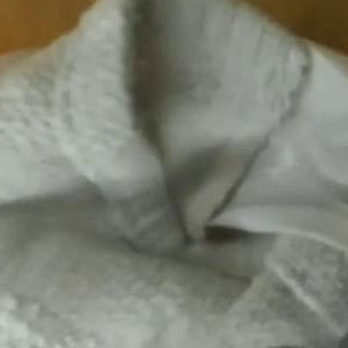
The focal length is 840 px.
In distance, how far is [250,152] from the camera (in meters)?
0.149

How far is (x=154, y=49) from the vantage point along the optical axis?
147mm

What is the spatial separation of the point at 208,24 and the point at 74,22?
6.1 cm

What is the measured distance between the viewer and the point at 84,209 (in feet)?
0.508

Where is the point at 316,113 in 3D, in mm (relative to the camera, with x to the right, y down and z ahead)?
(25, -11, 144)

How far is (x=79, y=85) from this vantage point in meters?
0.146

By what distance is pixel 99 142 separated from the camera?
0.481 ft

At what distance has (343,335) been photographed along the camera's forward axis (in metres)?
0.137

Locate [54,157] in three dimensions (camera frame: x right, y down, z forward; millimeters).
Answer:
(-20, -3, 150)

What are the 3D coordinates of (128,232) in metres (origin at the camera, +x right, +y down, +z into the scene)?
(-0.008, 0.010, 0.153)

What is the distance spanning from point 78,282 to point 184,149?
0.029m

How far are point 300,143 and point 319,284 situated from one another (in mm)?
25

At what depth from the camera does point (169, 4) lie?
0.476 feet

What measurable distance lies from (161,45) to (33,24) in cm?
6.5

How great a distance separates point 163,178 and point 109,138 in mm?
12

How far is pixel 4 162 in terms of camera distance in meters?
0.152

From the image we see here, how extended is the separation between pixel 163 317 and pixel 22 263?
0.027 m

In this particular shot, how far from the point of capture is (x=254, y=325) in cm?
14.0
